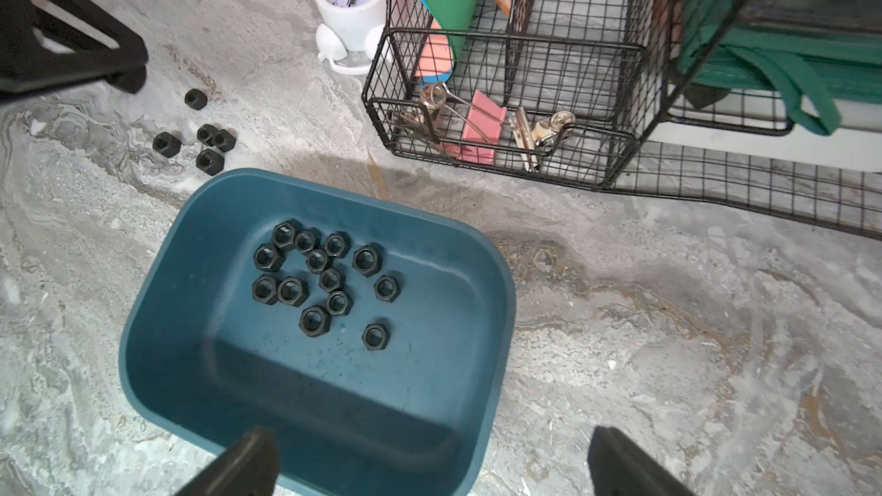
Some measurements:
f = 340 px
1. Going 2 inches along the direction the fingers point: short of the green bag at [826, 58] still?
Yes
2. Give me the fingertip distance to the nut at [313, 323].
The gap from the gripper tips to the nut at [313, 323] is around 8.2 inches.
3. Please say if the green bag at [826, 58] is on the left or right of the tool.
To grasp the green bag at [826, 58], the jaws have to slide right.
